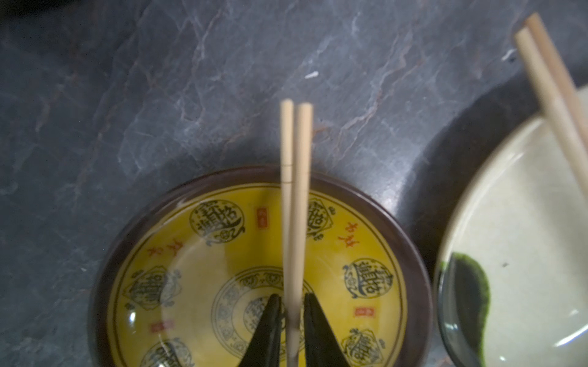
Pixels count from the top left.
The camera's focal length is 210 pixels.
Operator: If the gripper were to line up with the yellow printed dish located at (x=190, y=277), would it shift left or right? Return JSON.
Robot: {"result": "left"}
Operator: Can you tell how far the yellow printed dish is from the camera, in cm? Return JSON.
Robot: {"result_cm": 9.6}
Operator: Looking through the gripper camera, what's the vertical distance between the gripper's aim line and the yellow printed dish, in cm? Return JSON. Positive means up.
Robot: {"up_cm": 0.9}
